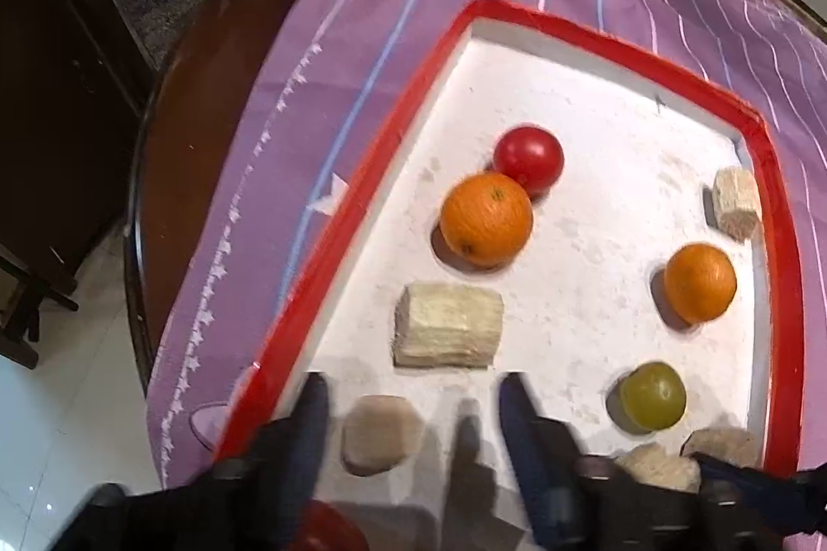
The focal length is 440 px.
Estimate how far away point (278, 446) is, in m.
0.085
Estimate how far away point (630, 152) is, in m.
0.209
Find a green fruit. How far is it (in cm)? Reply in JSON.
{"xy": [652, 396], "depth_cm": 13.2}
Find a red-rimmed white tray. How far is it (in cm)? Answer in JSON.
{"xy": [781, 245], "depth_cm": 16.7}
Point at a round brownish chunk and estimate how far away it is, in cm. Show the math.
Pixel: (381, 435)
Edges: (341, 436), (422, 436)
Size in pixels = 422 - 341 = 81 px
True size ≈ 2.8 cm
Depth = focal length * true size / size in pixels = 440 * 2.8 / 81 = 15.2 cm
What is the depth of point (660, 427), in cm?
13.4
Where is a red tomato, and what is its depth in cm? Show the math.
Pixel: (528, 158)
Edges: (502, 136), (558, 179)
Size in pixels = sqrt((558 - 502)^2 + (179 - 136)^2) = 71 px
True size ≈ 3.0 cm
Depth = focal length * true size / size in pixels = 440 * 3.0 / 71 = 18.6 cm
